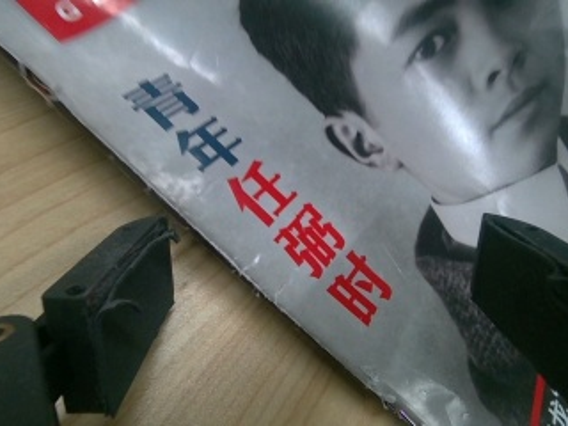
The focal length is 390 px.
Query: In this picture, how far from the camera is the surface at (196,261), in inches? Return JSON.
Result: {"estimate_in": 4.2}
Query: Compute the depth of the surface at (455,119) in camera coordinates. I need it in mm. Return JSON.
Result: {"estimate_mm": 157}
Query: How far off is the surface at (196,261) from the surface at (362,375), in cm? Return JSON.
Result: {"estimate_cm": 5.3}
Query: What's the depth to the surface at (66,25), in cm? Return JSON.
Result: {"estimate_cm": 10.4}
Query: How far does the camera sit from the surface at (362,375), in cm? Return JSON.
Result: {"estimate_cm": 9.4}
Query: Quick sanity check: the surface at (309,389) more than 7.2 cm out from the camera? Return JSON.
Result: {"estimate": true}
